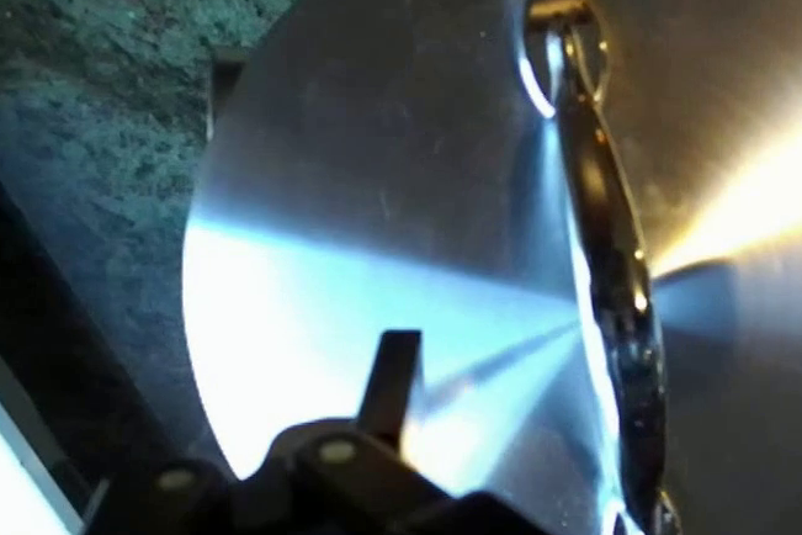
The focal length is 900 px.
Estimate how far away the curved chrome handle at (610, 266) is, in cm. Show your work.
True span ≈ 1.3 cm
Edges: (578, 273), (645, 260)
Apparent span = √((645 − 578)² + (273 − 260)²) = 68 px
Distance = focal length × true span / apparent span = 900 × 1.3 / 68 = 17.2 cm
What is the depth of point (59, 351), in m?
0.542
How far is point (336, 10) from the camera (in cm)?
19.0
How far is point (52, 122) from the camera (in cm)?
51.3
